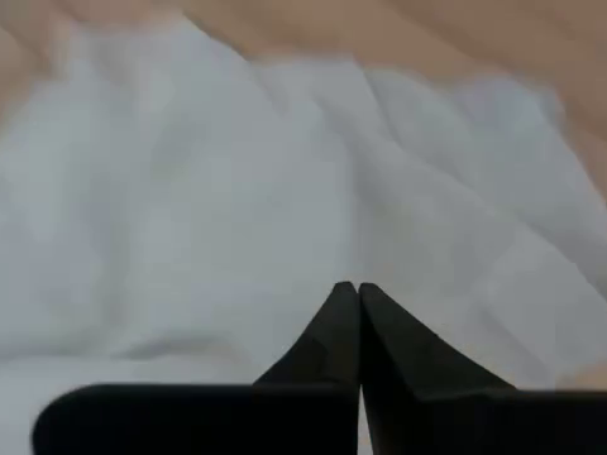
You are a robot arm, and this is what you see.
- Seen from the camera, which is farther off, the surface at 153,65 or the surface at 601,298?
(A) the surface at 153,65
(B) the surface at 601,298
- (A) the surface at 153,65
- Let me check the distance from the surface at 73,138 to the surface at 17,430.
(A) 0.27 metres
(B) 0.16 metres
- (B) 0.16 metres
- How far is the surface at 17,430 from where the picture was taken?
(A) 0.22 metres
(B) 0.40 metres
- (A) 0.22 metres
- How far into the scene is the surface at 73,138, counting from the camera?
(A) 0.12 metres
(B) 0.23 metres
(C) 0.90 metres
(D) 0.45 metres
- (B) 0.23 metres
